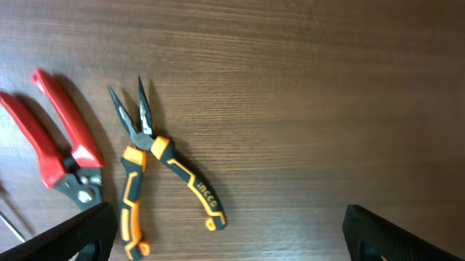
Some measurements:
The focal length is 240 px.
[request] To center the gripper on the pliers located at 70,172, go left or right? Answer in JSON.
[reply] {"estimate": "left"}
[request] From the tips of the fingers, how far forward along the approach axis is the pliers located at 70,172, in inches? Answer in JSON.
[reply] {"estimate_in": 3.9}
